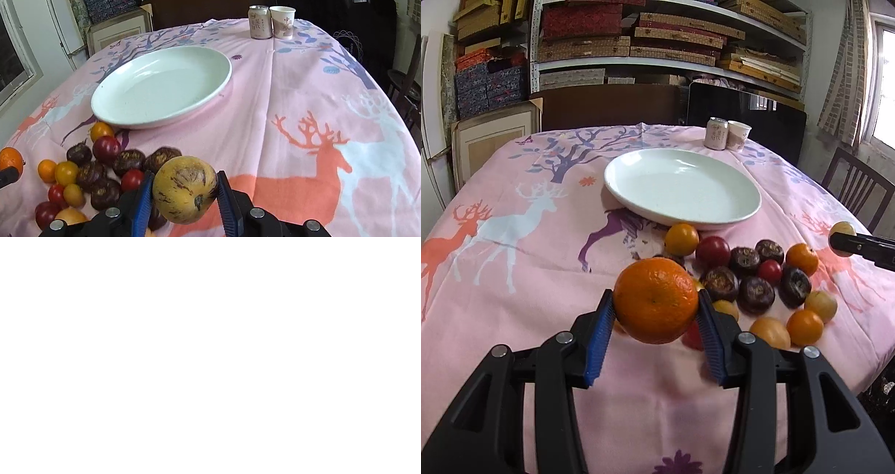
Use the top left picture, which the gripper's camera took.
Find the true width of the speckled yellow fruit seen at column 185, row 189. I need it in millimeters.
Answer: Probably around 35 millimeters.
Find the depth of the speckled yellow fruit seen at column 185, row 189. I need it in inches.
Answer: Depth: 3.8 inches.
